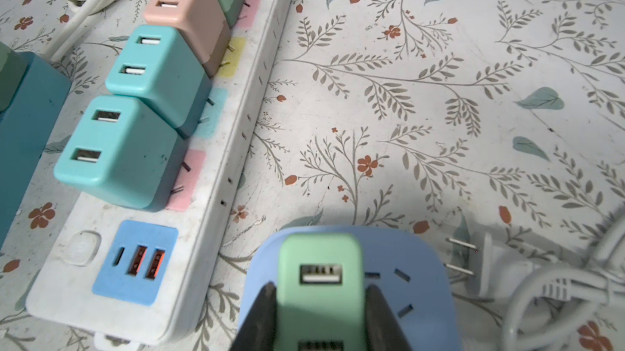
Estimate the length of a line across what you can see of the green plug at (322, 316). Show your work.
Physical size ≈ 2.4 cm
Edges: (276, 316), (364, 316)
Size in pixels = 364 - 276 = 88 px
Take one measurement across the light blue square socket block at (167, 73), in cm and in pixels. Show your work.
Physical size ≈ 3.8 cm
Edges: (148, 105), (186, 43)
Size in pixels = sqrt((186 - 148)^2 + (105 - 43)^2) = 73 px
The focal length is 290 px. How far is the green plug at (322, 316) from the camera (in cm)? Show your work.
Distance = focal length * physical size / size in pixels = 290 * 2.4 / 88 = 7.9 cm
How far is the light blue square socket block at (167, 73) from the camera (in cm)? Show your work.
Distance = focal length * physical size / size in pixels = 290 * 3.8 / 73 = 15.1 cm
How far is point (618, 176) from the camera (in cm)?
17.8
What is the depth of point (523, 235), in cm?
16.7
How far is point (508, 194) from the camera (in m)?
0.178
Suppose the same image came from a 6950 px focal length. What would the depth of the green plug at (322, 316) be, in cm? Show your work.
Distance = focal length * physical size / size in pixels = 6950 * 2.4 / 88 = 189.5 cm
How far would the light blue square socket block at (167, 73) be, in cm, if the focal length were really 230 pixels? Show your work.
Distance = focal length * physical size / size in pixels = 230 * 3.8 / 73 = 12.0 cm
